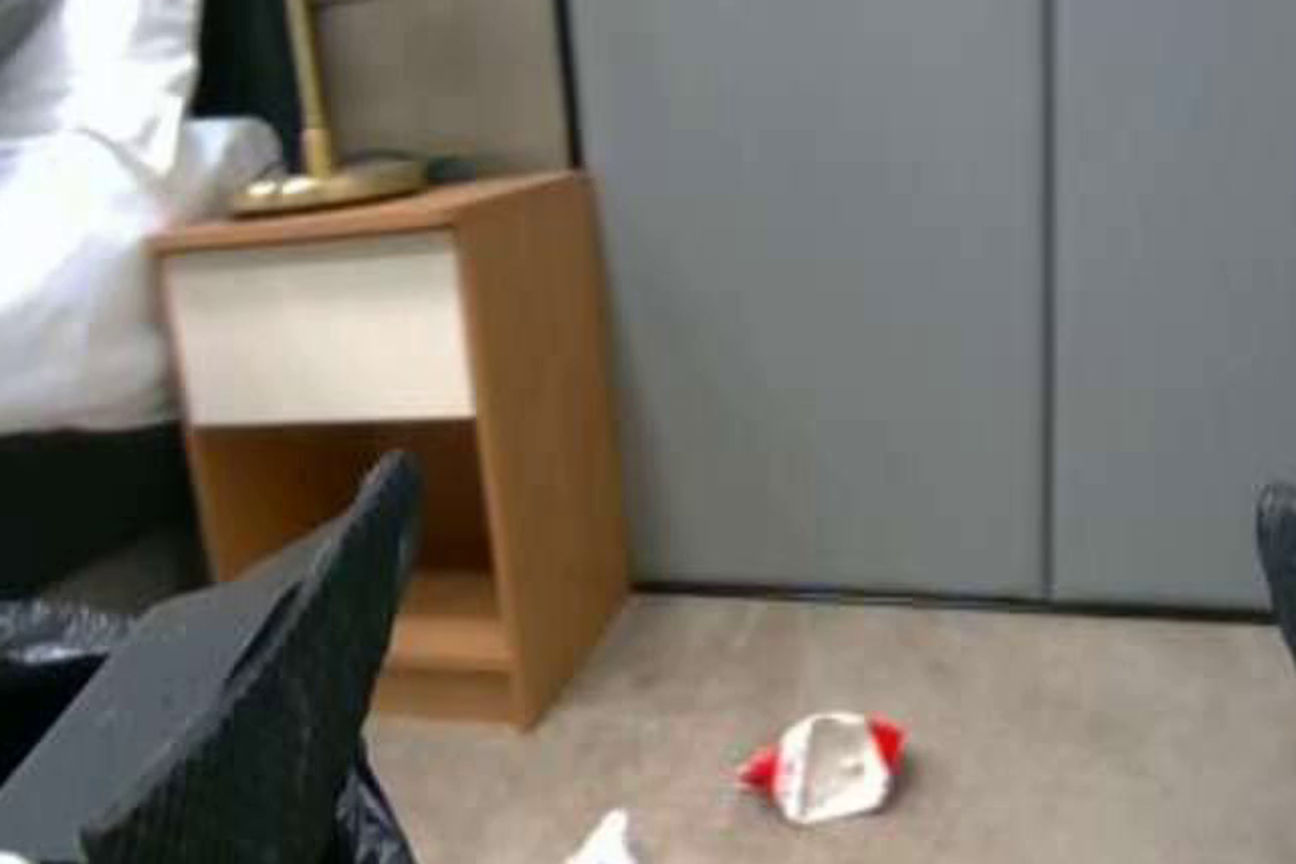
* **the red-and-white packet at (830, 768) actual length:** 15 centimeters.
